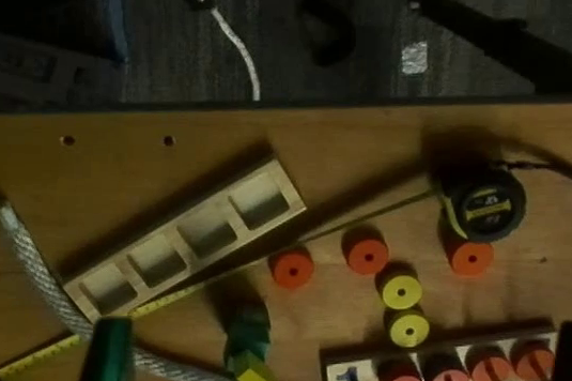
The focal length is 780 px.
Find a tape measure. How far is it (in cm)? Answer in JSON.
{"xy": [482, 194], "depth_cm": 62.9}
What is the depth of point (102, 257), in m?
0.686
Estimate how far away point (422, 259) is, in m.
0.691
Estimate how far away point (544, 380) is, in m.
0.732
